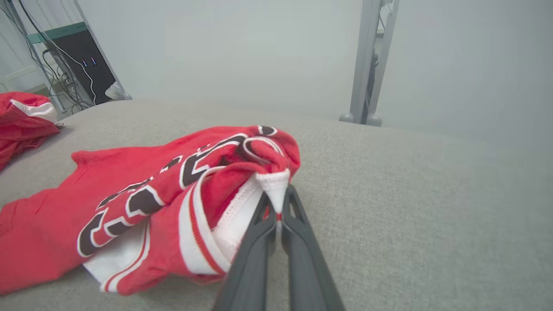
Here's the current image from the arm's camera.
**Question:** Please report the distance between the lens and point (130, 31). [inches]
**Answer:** Maybe 28.3 in.

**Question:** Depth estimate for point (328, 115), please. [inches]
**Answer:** Close to 24.6 in.

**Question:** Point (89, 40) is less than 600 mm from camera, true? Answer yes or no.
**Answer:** no

